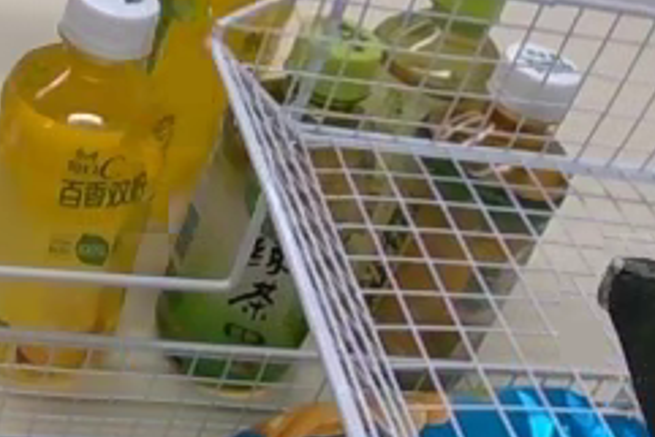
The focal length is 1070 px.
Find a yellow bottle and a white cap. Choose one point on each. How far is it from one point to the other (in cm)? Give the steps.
Yellow bottle: at (74, 156), depth ≈ 33.8 cm
White cap: at (110, 14), depth ≈ 32.0 cm
Gap across the image ≈ 4.4 cm
Depth gap = 33.8 - 32.0 = 1.8 cm
Distance = √(gap across the image² + depth gap²) = √(4.4² + 1.8²) = 4.8 cm
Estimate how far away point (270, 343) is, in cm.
39.1
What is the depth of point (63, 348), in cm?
37.8
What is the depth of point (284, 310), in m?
0.38
